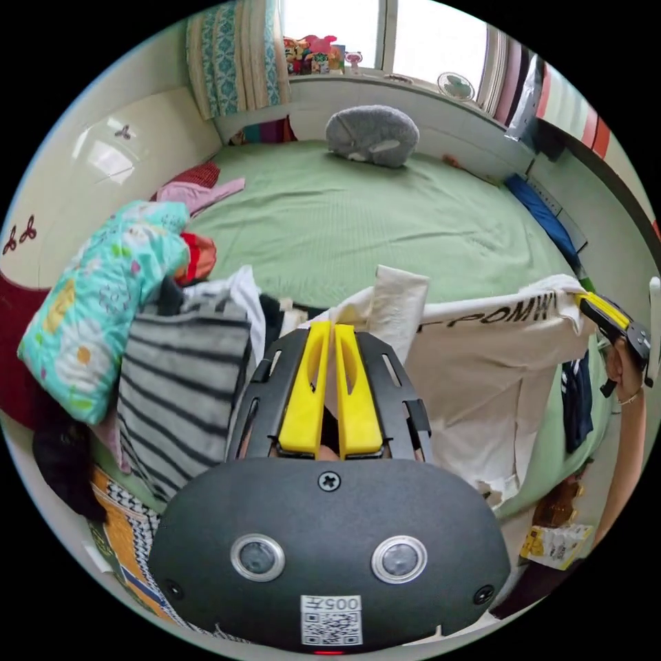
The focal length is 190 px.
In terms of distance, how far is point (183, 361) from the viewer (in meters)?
0.19

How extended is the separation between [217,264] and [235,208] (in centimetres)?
26.3

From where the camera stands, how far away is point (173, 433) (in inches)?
6.80

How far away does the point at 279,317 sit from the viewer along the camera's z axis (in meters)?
0.27

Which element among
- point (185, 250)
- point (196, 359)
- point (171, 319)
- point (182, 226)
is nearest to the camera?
point (196, 359)

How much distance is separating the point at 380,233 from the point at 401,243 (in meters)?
0.06

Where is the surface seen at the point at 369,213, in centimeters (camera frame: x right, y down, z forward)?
(11.2, -36.5, 50.9)

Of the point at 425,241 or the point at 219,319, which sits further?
the point at 425,241

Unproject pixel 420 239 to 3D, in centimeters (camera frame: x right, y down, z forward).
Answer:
(24.6, -26.6, 46.9)

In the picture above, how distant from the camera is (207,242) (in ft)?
1.48

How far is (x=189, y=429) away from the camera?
0.559 feet

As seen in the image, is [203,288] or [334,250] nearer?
[203,288]

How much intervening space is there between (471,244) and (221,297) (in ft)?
2.28

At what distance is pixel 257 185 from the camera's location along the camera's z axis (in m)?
0.59

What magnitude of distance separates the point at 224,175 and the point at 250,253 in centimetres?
67.2

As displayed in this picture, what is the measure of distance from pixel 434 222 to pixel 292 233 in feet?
1.50

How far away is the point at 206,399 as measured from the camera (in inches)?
6.92

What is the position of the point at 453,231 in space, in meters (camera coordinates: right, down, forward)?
(0.402, -0.345, 0.512)

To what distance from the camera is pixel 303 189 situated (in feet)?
1.86

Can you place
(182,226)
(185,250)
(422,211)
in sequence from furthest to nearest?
1. (422,211)
2. (182,226)
3. (185,250)

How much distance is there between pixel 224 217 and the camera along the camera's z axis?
0.51 metres

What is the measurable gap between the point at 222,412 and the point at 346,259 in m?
0.39

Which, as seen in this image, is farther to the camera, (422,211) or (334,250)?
(422,211)
